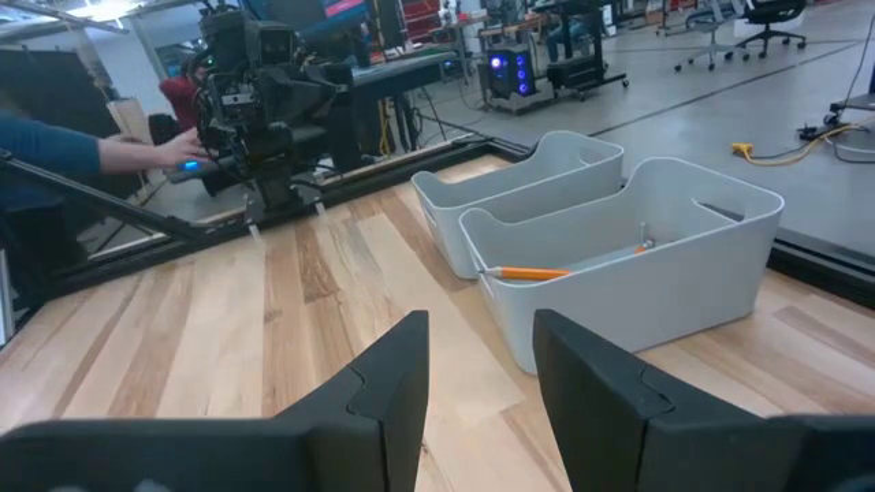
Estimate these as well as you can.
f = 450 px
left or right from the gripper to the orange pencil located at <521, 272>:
right
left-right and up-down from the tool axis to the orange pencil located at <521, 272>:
right: 4 centimeters; down: 5 centimeters
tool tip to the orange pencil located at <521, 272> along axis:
15 centimeters
